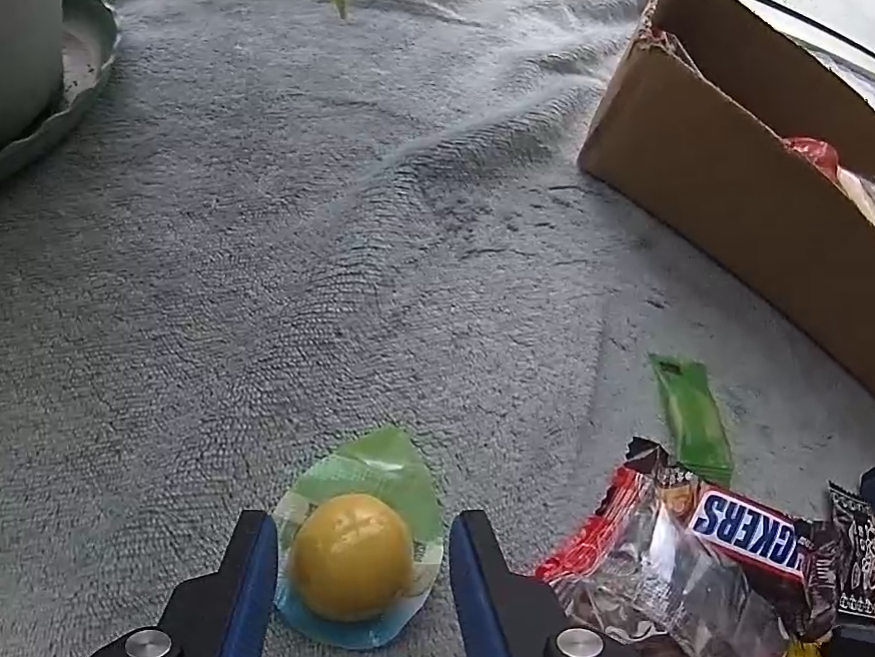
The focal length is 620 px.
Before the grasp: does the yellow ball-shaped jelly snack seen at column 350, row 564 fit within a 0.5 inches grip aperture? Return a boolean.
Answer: False
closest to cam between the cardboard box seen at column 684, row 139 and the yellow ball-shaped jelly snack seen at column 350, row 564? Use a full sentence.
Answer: Between the yellow ball-shaped jelly snack seen at column 350, row 564 and the cardboard box seen at column 684, row 139, the nearer to the camera turns out to be the yellow ball-shaped jelly snack.
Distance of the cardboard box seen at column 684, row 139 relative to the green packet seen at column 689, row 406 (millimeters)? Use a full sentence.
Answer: The actual distance between the green packet seen at column 689, row 406 and the cardboard box seen at column 684, row 139 is close to 94 millimeters.
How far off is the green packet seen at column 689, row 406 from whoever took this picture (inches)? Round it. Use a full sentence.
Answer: From the lens, the green packet seen at column 689, row 406 is about 7 inches away.
